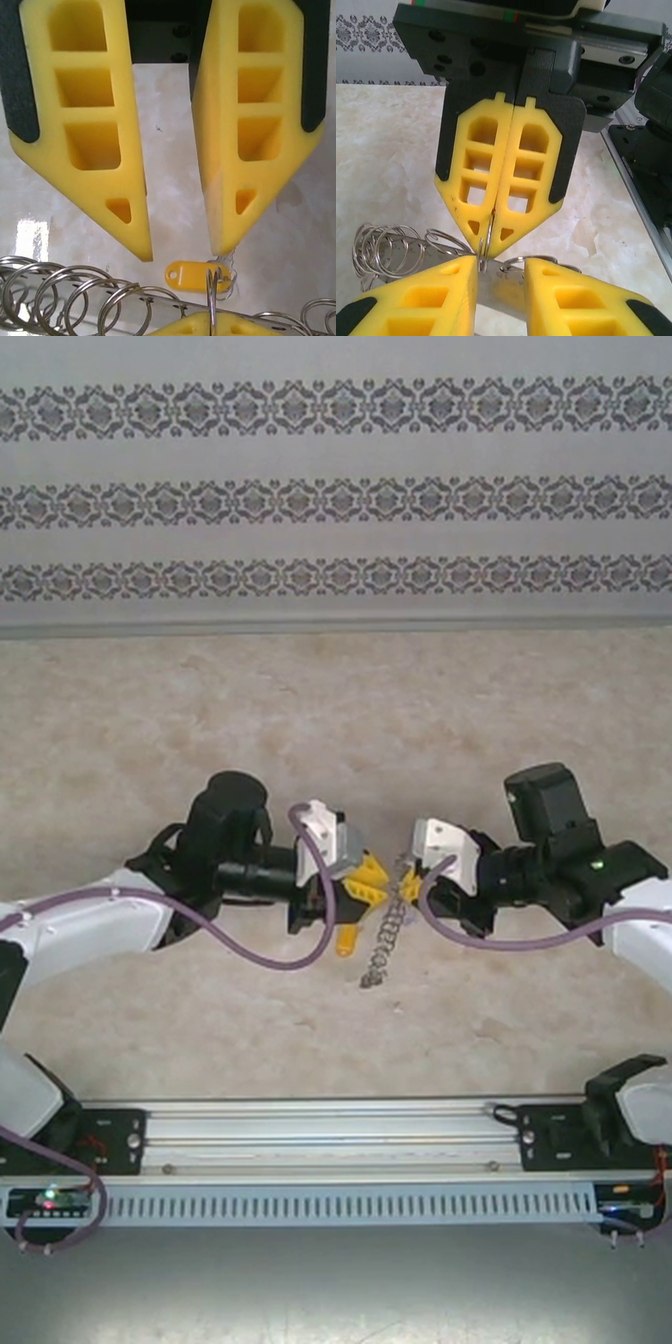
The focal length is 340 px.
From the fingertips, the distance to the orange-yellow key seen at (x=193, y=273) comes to 153 mm.
